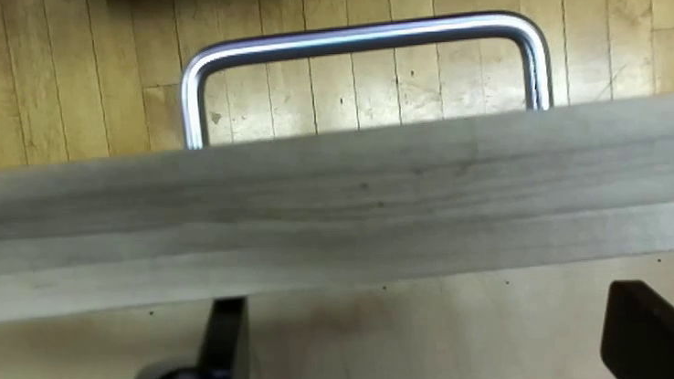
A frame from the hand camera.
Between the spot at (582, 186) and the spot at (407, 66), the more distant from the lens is the spot at (407, 66).
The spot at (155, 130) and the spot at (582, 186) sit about 0.84 m from each other.
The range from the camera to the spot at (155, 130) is 0.91 m.
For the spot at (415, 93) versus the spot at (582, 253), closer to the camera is the spot at (582, 253).
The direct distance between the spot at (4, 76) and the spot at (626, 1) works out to 0.85 m.
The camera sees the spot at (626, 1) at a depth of 0.95 m.
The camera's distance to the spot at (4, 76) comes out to 0.90 m.
